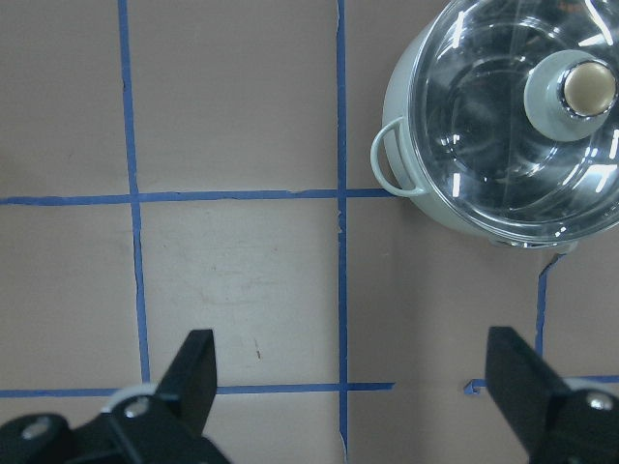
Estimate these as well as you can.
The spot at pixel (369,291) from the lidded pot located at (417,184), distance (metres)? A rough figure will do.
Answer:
roughly 0.18 m
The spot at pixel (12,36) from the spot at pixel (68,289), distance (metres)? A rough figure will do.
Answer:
roughly 0.29 m
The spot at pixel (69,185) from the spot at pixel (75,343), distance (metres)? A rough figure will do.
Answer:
roughly 0.19 m
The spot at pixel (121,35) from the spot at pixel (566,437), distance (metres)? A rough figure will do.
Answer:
roughly 0.55 m
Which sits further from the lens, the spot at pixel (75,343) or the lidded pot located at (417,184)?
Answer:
the spot at pixel (75,343)
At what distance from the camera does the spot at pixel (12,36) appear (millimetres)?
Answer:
roughly 498 mm
